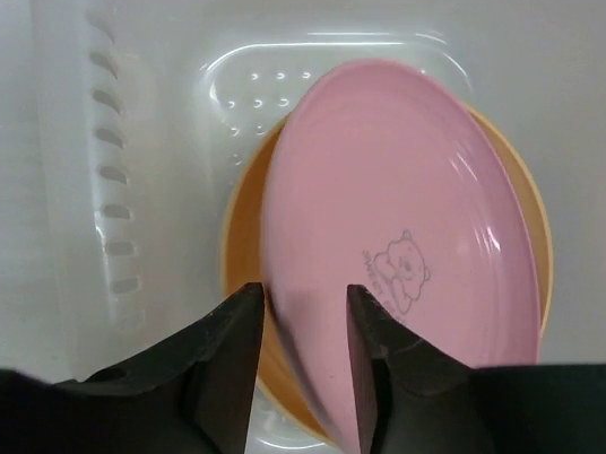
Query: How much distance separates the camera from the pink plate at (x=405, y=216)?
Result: 8.8 in.
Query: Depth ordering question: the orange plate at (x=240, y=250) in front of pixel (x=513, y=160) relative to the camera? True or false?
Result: True.
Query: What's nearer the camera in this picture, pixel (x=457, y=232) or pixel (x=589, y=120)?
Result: Pixel (x=457, y=232).
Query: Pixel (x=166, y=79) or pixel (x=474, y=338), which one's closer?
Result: Pixel (x=474, y=338).
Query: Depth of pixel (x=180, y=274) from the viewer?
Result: 11.1 in.
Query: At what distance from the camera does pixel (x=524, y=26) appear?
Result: 13.5 in.
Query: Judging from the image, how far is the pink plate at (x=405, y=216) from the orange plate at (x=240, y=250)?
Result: 3.3 in.
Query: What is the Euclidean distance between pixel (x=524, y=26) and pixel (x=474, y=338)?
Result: 10.1 in.
